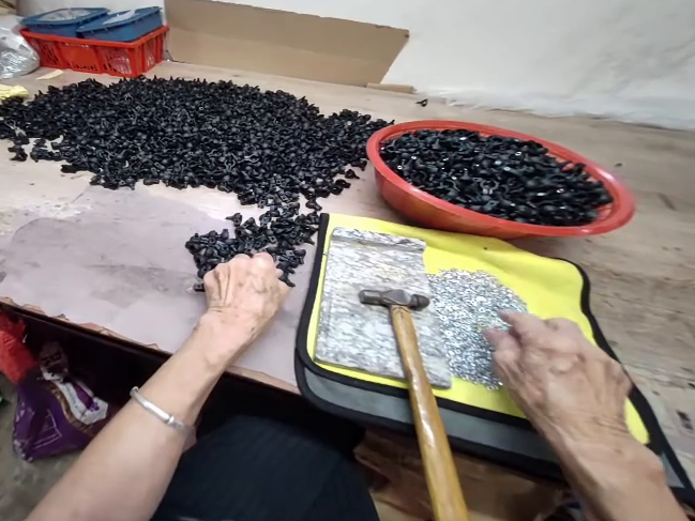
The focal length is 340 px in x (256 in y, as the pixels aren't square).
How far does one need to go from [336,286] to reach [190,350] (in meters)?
0.188

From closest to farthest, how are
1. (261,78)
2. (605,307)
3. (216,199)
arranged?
(216,199) < (605,307) < (261,78)

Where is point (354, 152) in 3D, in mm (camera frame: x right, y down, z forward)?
(17, -254, 629)

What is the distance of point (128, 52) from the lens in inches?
23.32

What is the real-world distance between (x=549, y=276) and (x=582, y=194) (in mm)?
144

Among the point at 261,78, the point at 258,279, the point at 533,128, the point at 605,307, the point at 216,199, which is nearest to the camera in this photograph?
the point at 258,279

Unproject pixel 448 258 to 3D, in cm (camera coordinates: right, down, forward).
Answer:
(11.9, -0.8, 52.3)

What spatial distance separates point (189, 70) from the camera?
734mm

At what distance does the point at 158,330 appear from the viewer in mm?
317

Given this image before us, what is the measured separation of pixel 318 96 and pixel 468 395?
795 millimetres

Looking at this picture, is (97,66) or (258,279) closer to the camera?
(258,279)

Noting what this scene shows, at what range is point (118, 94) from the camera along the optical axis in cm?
55.8

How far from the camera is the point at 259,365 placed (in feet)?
1.098

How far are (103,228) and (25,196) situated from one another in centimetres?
15.5

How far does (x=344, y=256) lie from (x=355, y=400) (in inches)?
7.50

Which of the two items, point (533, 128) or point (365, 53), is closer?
point (365, 53)

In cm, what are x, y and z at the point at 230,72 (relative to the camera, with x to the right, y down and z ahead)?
(-27.5, -65.9, 78.0)

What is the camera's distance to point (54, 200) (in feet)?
1.191

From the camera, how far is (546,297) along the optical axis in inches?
20.46

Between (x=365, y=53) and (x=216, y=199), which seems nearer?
(x=216, y=199)

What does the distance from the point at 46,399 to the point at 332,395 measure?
692 mm

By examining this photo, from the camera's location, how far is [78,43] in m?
0.544

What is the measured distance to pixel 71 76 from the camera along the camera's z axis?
22.79 inches
